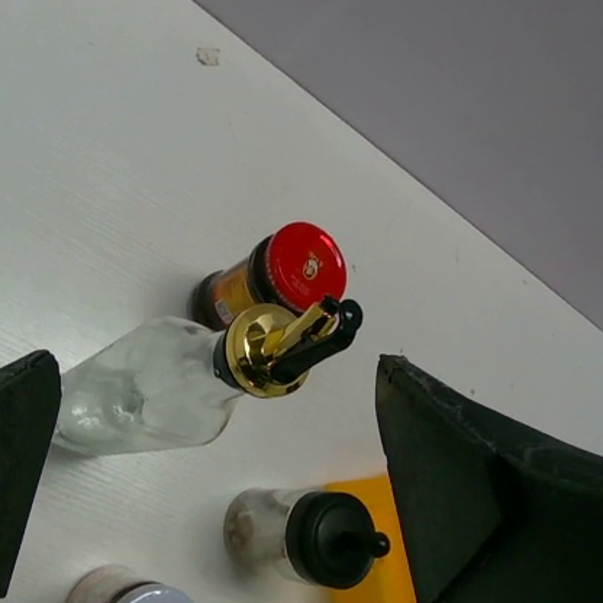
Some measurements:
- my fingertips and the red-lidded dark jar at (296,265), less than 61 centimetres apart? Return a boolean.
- True
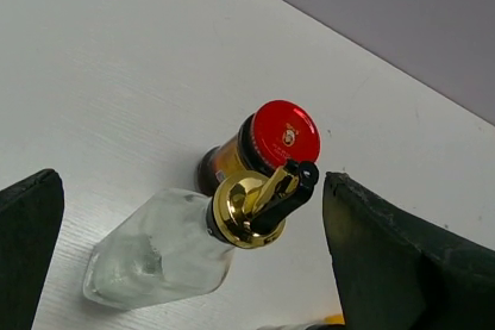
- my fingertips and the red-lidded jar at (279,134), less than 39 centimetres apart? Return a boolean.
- True
